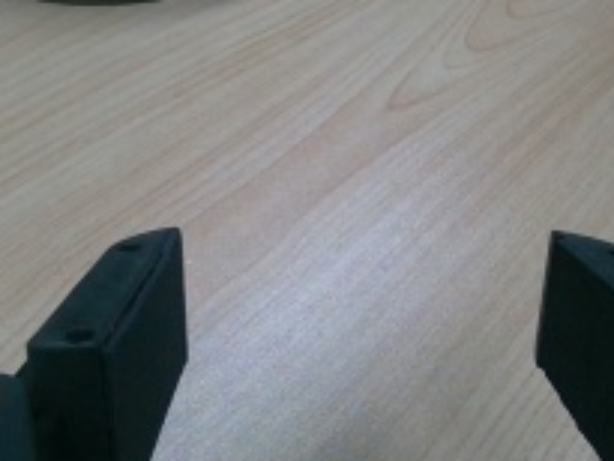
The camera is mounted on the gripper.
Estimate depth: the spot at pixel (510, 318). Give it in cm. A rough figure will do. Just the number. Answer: 15
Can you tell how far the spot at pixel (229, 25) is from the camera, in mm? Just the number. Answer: 233
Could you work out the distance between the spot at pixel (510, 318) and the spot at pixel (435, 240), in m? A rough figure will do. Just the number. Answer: 0.03
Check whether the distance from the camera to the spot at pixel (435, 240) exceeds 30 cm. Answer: no
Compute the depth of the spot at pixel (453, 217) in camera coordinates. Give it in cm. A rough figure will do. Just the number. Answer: 17
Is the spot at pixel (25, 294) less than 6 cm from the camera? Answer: no
